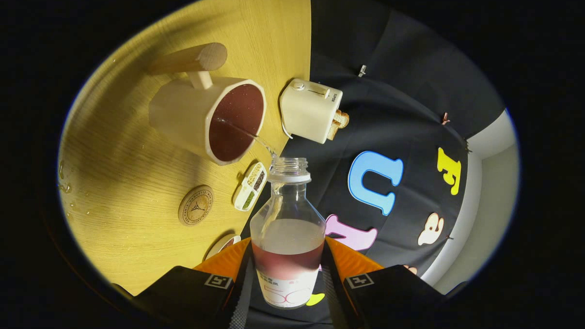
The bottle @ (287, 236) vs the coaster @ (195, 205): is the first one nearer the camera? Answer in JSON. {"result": true}
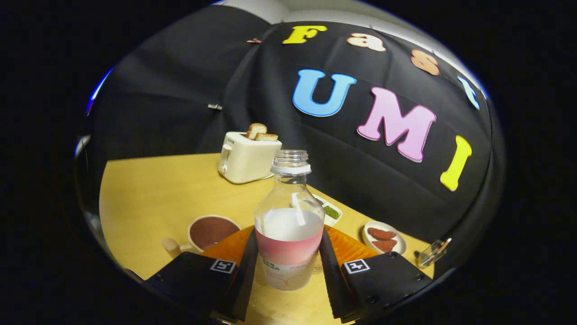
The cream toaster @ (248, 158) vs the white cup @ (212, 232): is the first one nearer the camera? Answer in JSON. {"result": false}
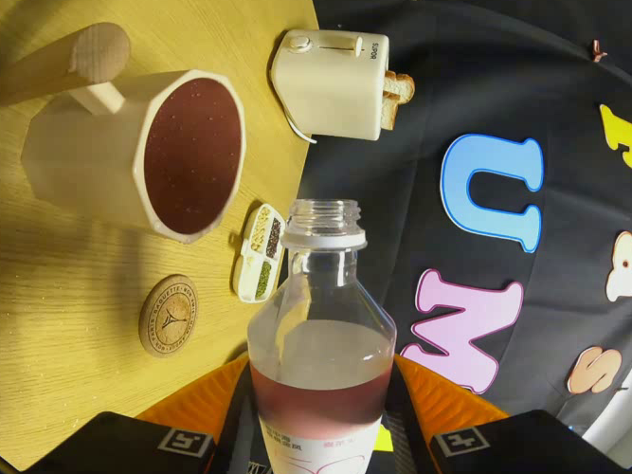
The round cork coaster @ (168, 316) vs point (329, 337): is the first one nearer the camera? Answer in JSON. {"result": false}
